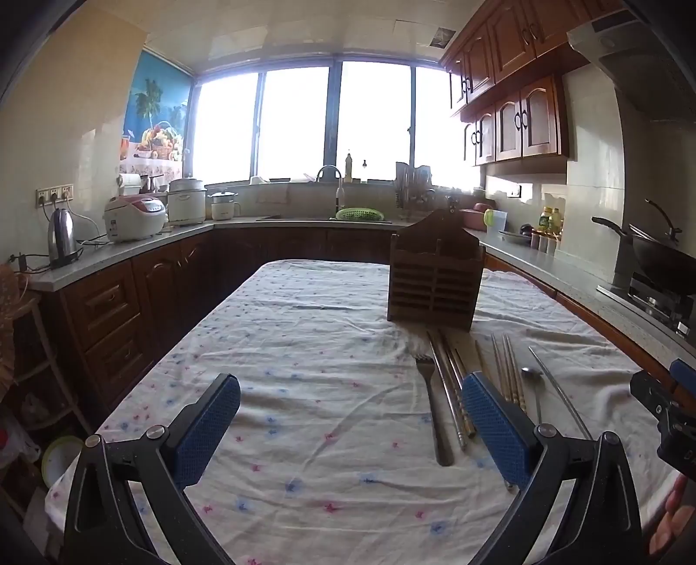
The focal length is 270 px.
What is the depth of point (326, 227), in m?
1.438
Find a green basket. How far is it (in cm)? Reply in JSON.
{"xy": [359, 214], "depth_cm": 151.7}
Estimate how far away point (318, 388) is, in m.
0.269
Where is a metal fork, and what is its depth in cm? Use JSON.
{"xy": [433, 409], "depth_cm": 24.3}
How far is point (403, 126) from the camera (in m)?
1.853
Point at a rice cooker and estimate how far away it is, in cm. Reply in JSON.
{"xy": [135, 215], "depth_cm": 85.2}
